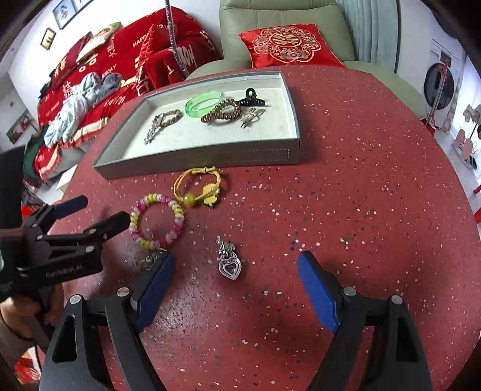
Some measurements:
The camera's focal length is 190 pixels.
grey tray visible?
yes
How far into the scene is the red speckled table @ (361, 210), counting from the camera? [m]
0.148
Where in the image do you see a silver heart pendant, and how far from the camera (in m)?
(230, 265), 0.145 m
